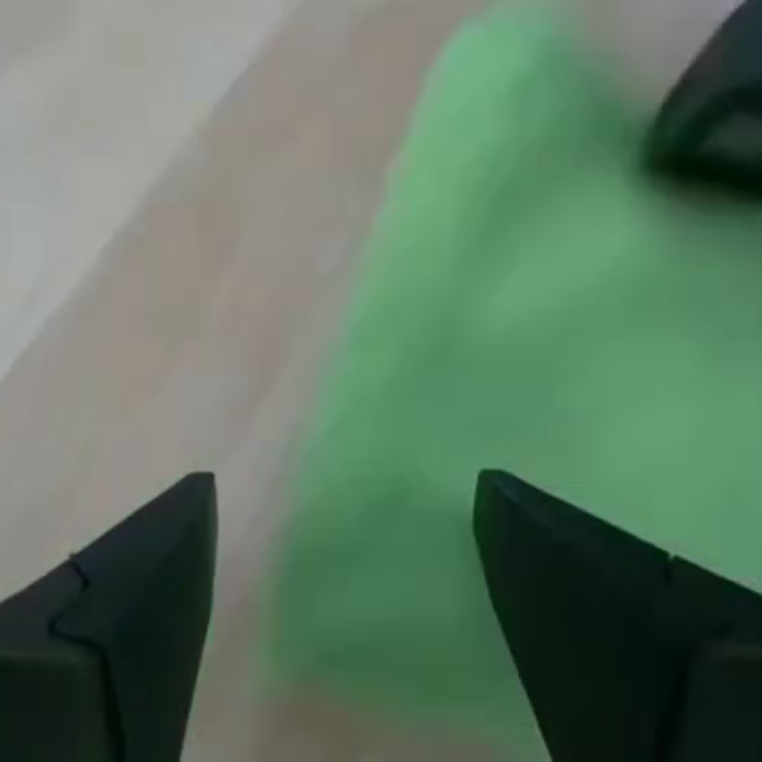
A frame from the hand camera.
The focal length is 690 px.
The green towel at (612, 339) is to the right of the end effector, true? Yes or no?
Yes.

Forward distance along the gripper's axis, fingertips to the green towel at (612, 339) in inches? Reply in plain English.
1.9 inches.

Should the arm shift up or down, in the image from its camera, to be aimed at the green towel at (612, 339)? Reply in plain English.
Move the hand up.

